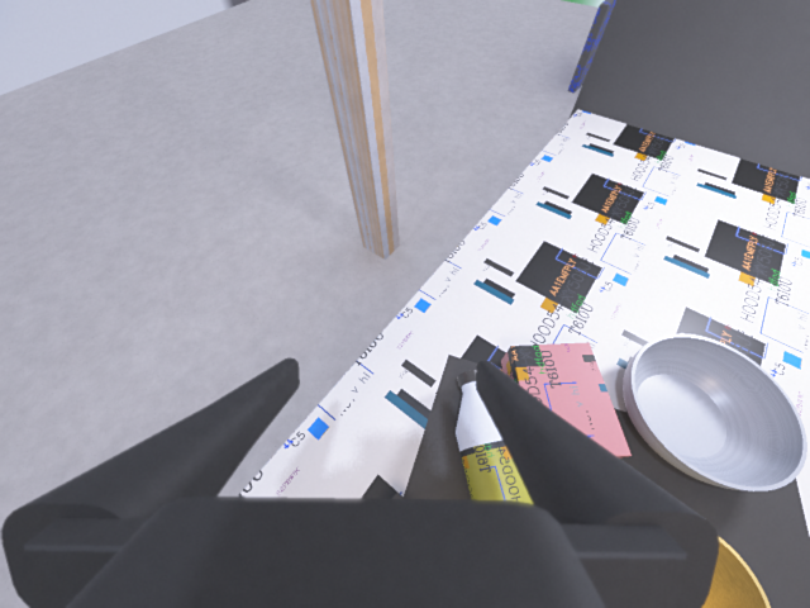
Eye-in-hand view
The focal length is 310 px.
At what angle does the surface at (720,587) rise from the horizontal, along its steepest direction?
approx. 87°
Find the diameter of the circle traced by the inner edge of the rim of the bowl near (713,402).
approx. 155 millimetres
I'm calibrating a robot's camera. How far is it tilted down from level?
approx. 59°
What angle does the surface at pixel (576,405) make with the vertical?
approx. 90°
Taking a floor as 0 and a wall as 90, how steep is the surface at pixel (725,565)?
approx. 87°
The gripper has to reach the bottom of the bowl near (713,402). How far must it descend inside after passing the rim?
approx. 50 millimetres
